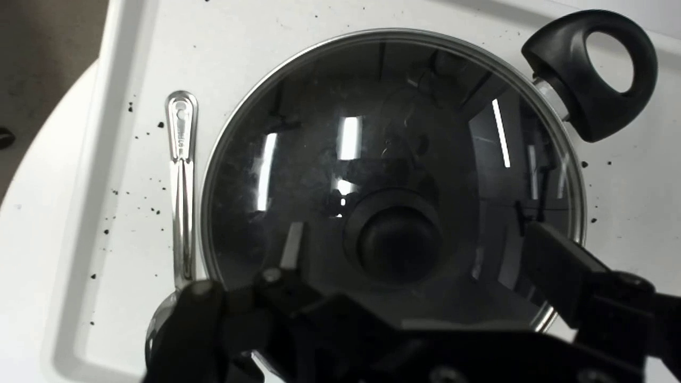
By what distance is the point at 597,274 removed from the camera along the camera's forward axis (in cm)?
12.3

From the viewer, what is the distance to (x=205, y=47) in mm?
351

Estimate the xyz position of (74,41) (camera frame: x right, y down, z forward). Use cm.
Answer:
(-73.6, -42.0, 107.7)

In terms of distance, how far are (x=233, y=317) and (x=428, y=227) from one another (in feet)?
0.41

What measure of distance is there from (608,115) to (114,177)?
0.41 m

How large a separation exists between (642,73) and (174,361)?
0.966 feet

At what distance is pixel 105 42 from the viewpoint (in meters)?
0.34

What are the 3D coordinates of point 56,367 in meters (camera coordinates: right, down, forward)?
(-0.285, 0.174, 0.390)

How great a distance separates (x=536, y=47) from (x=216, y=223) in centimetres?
23.6

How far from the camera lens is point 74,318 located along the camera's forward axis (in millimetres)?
395

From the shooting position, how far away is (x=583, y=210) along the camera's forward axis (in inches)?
9.69

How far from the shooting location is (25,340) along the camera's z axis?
0.40m

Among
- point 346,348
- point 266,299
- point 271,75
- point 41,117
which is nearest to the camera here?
point 346,348

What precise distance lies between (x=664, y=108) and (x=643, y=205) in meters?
0.09

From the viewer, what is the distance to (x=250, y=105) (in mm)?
251

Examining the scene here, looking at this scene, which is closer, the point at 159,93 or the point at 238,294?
the point at 238,294

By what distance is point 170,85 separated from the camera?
1.178ft

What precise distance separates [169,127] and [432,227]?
27.4 cm

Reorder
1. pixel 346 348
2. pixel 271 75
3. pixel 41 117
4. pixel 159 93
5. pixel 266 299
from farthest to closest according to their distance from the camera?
pixel 41 117
pixel 159 93
pixel 271 75
pixel 266 299
pixel 346 348

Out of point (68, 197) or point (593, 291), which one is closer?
point (593, 291)

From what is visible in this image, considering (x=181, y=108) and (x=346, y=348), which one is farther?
(x=181, y=108)

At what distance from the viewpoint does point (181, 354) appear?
85 millimetres

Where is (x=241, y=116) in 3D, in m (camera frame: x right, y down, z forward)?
(-0.064, -0.049, 0.252)
